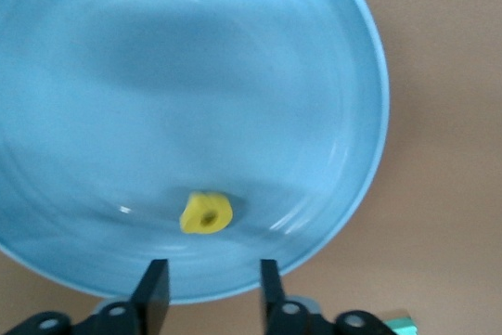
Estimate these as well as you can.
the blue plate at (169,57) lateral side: Left
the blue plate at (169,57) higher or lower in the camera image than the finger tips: Higher
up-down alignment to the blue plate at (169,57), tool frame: 10 centimeters up
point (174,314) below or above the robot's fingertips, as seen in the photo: Below
